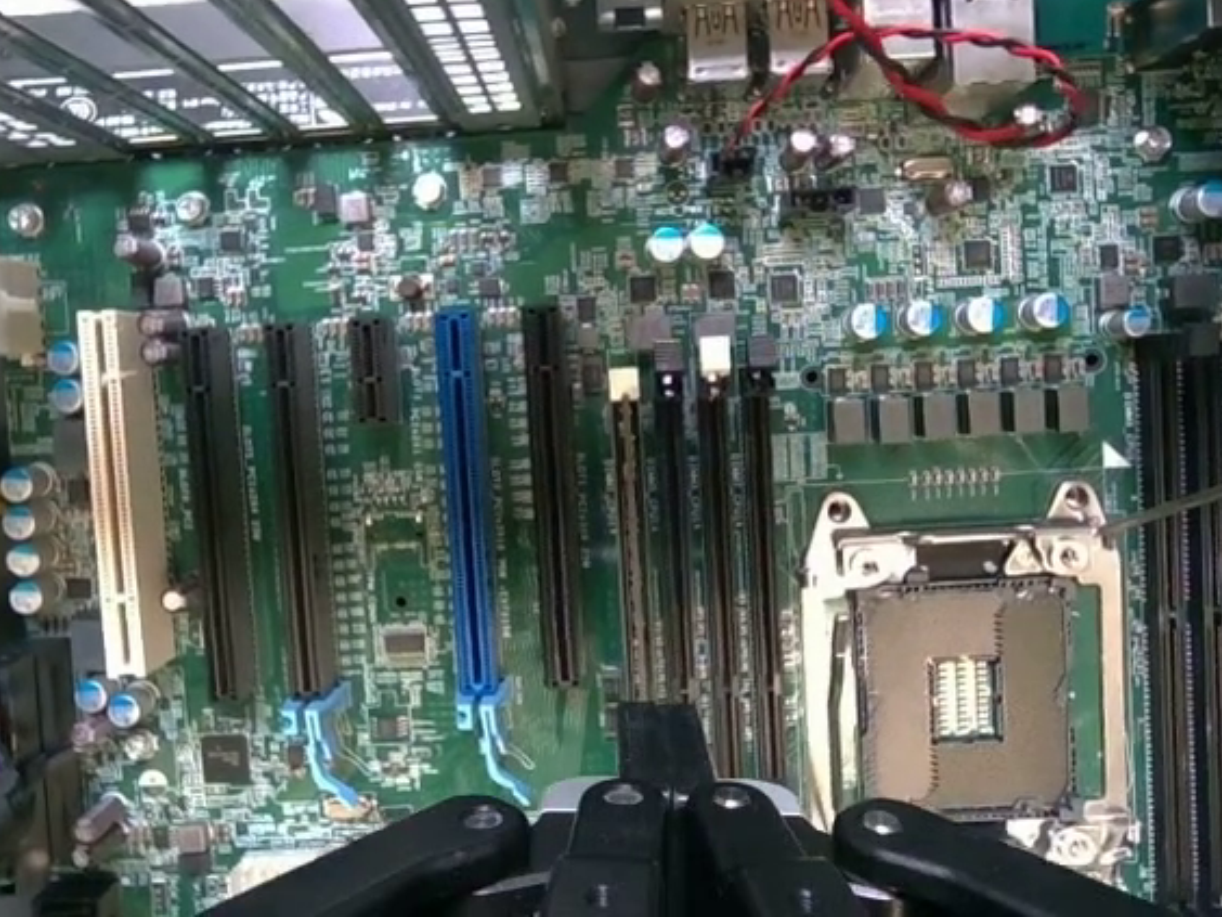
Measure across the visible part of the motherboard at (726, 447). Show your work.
Actual size ~ 27.5 cm
Edge pixels: (21, 463), (1145, 439)
Size in the image = sqrt((1145 - 21)**2 + (463 - 439)**2) = 1124 px
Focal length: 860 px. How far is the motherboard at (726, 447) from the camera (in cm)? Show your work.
Distance from the camera = focal length * actual size / size in the image = 860 * 27.5 / 1124 = 21.0 cm
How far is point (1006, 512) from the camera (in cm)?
20.4
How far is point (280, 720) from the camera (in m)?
0.198
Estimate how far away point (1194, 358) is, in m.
0.195
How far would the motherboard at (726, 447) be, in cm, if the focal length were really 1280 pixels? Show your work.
Distance from the camera = focal length * actual size / size in the image = 1280 * 27.5 / 1124 = 31.3 cm
